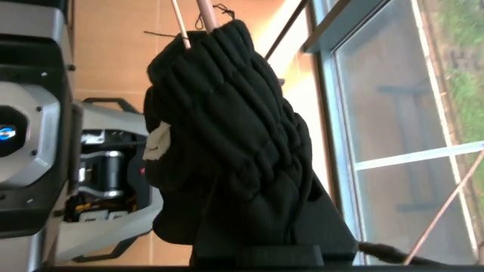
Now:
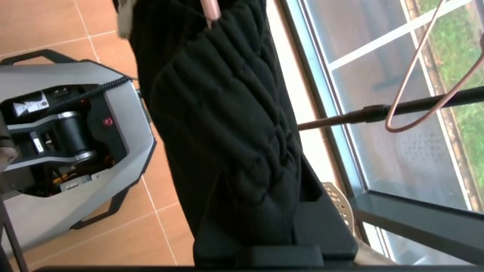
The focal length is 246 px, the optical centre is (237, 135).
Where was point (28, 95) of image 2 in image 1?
[92, 130]
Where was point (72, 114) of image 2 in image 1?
[117, 154]
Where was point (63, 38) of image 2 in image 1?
[135, 89]
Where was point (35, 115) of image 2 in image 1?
[89, 147]
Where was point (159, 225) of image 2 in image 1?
out of view
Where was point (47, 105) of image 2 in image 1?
[101, 141]
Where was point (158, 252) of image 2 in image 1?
out of view
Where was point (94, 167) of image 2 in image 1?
[116, 205]
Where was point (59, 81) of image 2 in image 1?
[120, 126]
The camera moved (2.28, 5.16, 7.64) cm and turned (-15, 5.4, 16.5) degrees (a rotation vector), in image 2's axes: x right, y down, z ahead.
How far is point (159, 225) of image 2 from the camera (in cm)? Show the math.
Same point in image 1: out of view, so can't triangulate
Depth: about 121.4 cm
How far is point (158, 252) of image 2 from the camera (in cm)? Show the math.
Same point in image 1: out of view, so can't triangulate
Depth: about 121.1 cm
